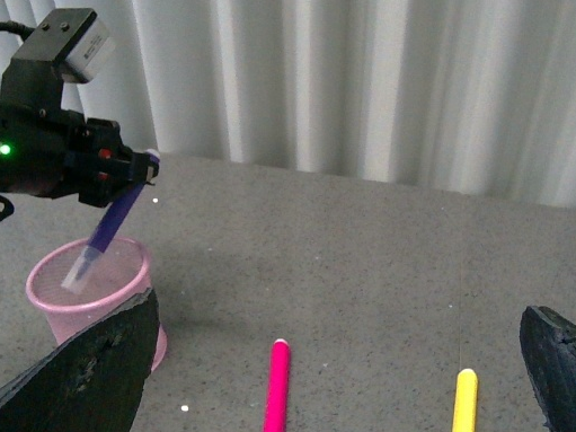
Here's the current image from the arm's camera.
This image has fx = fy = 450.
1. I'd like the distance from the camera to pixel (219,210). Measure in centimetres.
Around 60.6 centimetres.
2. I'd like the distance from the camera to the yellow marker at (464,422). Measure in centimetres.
Around 32.5 centimetres.
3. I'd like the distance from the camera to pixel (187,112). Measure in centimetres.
Around 73.7 centimetres.
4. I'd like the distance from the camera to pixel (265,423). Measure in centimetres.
Around 33.4 centimetres.
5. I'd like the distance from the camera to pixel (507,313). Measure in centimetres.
Around 43.1 centimetres.
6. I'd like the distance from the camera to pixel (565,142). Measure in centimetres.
Around 57.7 centimetres.
